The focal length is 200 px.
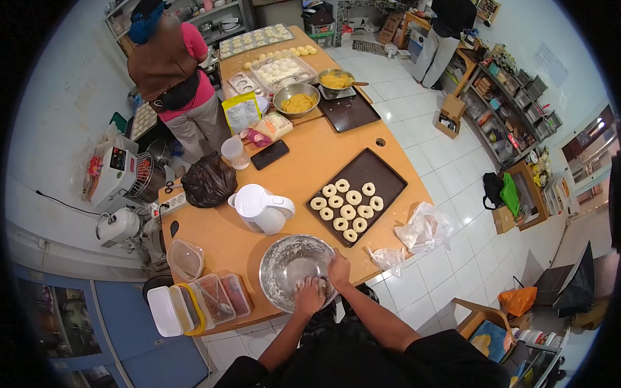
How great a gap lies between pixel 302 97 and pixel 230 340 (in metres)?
1.730

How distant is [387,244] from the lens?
71.8cm

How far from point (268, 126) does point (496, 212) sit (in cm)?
209.5

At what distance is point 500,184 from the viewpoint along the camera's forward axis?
1376 mm

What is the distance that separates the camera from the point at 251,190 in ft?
1.928

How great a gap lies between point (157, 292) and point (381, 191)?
878 mm

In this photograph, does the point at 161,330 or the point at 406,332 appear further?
the point at 161,330

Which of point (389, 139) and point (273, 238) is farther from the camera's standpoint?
point (389, 139)

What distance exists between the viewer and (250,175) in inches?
32.61

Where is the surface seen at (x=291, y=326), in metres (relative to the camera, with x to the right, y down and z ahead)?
(-0.054, 0.360, 0.467)

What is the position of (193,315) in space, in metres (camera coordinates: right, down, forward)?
(-0.398, 0.401, 0.503)

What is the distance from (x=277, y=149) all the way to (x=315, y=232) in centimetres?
39.2

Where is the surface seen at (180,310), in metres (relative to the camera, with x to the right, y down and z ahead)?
(-0.405, 0.352, 0.452)

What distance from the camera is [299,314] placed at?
0.507 metres

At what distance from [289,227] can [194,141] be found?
110.1 centimetres

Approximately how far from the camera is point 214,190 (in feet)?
2.418

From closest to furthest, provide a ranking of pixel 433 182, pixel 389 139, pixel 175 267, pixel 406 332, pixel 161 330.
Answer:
pixel 406 332
pixel 161 330
pixel 175 267
pixel 389 139
pixel 433 182

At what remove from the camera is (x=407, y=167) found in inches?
31.72

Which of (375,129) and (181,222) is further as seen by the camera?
(375,129)

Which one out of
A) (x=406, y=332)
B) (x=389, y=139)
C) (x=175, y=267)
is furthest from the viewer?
(x=389, y=139)

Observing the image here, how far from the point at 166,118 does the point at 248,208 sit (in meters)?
0.892

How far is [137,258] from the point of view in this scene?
1.287m

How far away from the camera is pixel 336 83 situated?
2.969 ft
